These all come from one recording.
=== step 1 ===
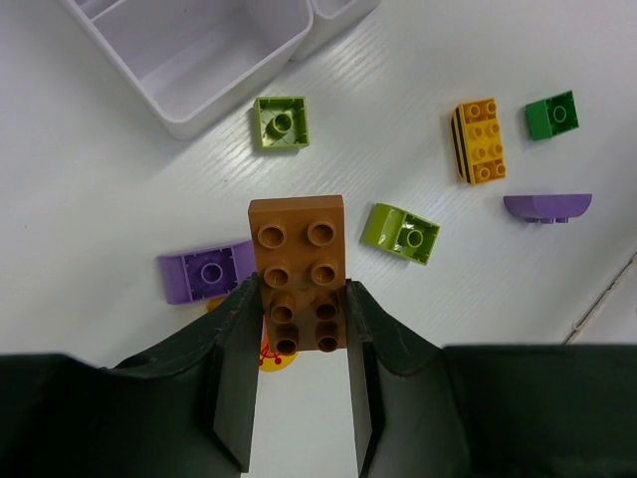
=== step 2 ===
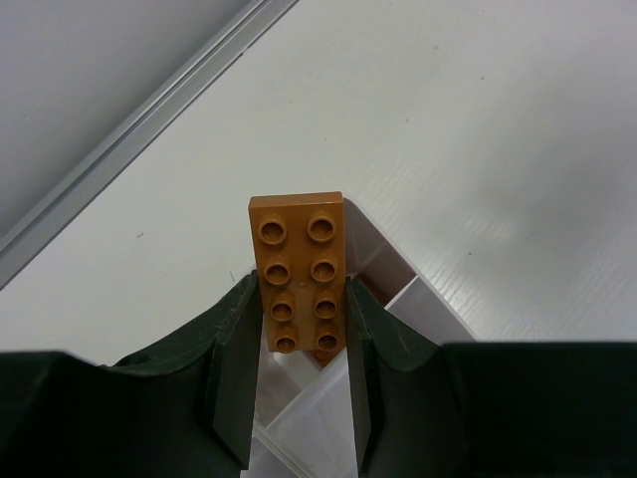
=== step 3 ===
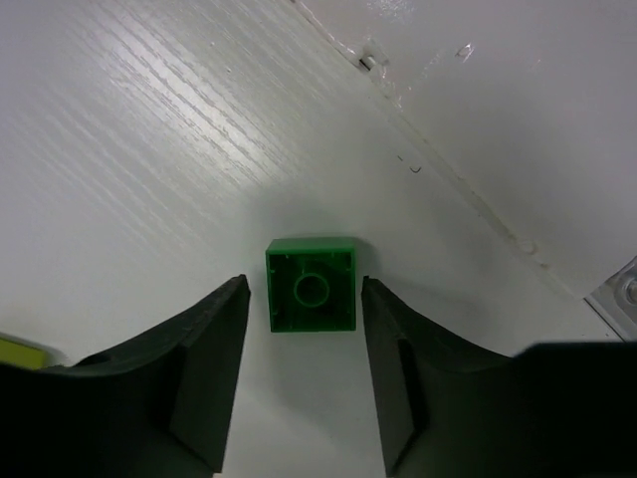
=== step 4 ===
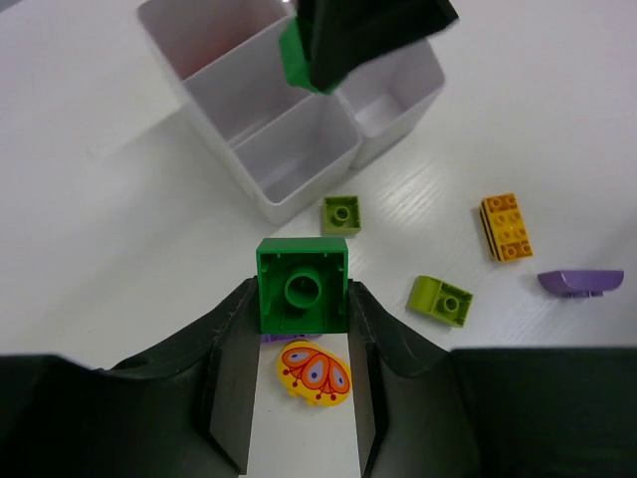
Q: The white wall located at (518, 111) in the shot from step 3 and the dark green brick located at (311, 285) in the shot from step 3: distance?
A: 9.9cm.
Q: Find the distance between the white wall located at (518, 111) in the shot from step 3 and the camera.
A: 14.2cm.
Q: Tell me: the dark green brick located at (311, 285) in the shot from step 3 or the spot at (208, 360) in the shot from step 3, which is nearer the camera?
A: The spot at (208, 360) in the shot from step 3.
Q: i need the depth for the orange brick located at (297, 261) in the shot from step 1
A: 13.6cm.
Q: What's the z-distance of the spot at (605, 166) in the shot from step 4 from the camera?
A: 41.1cm.
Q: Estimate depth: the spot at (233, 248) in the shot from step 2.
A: 31.0cm.
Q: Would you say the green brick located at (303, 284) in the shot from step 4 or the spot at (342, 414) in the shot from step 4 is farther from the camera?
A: The spot at (342, 414) in the shot from step 4.
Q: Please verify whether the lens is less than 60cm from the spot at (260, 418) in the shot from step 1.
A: Yes.
